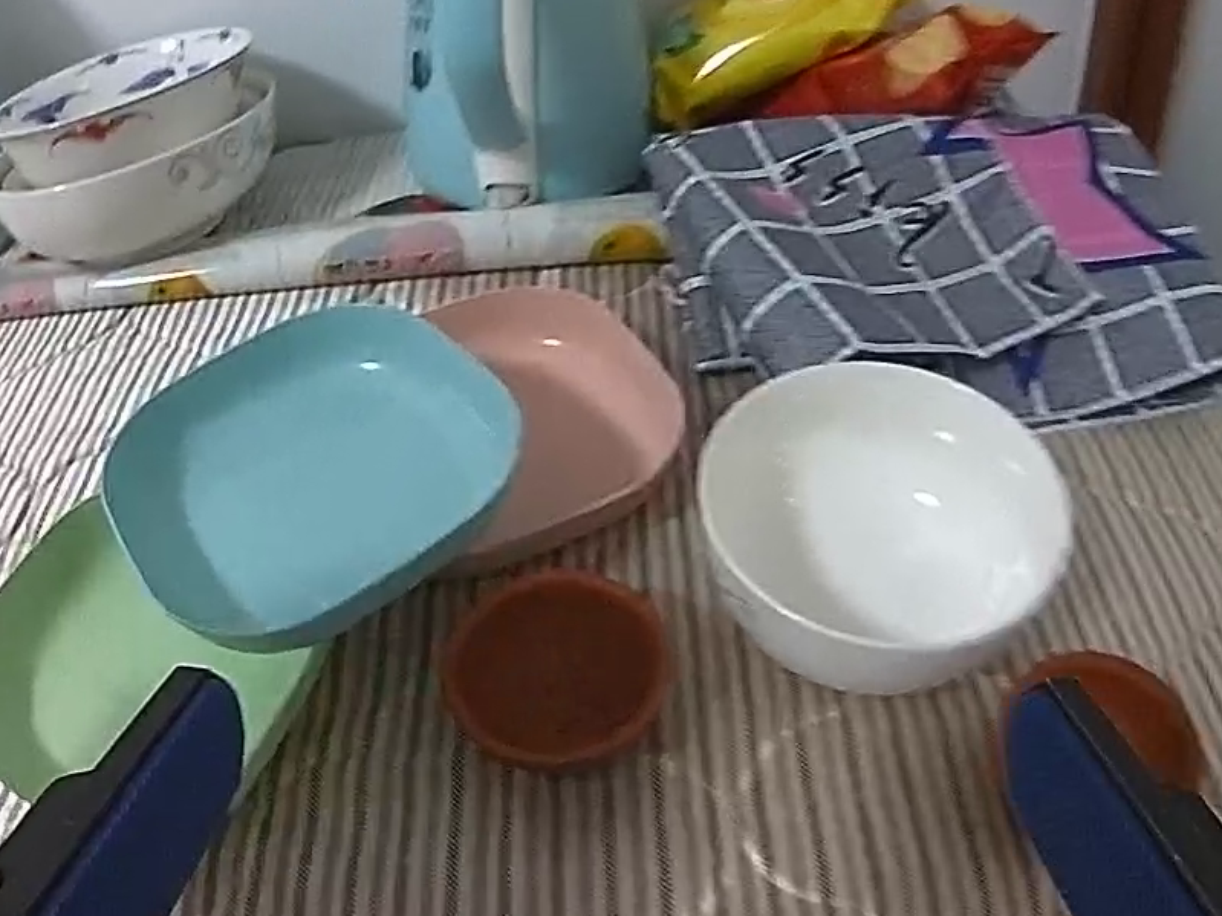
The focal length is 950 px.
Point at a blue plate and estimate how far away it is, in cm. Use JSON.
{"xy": [329, 459], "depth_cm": 33.7}
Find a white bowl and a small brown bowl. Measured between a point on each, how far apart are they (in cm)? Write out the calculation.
White bowl: at (881, 516), depth ≈ 33.4 cm
Small brown bowl: at (559, 667), depth ≈ 30.6 cm
Difference in the image plane ≈ 12.4 cm
Depth difference = 33.4 - 30.6 = 2.8 cm
Total distance = √(difference in the image plane² + depth difference²) = √(12.4² + 2.8²) = 12.7 cm
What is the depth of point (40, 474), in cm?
39.0
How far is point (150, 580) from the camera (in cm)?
27.7
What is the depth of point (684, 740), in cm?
29.4
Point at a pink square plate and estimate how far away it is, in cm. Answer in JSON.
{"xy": [601, 412], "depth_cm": 40.5}
